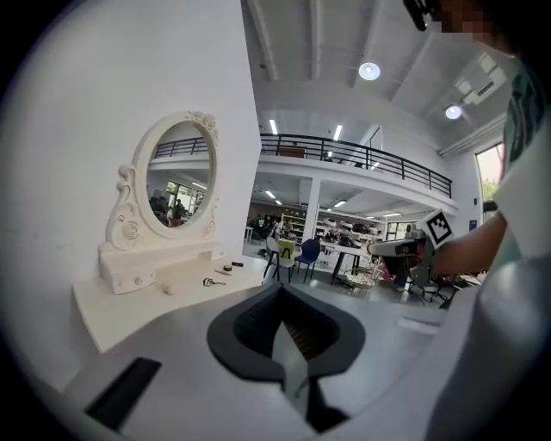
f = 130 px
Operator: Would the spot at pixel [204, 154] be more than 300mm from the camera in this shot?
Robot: Yes.
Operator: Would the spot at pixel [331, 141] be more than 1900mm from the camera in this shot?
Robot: Yes.
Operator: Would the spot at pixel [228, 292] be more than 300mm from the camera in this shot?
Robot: Yes.
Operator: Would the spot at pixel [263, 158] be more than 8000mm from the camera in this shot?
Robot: No.
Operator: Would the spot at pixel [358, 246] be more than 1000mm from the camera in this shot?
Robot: Yes.
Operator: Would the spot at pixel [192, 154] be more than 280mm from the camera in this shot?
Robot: Yes.
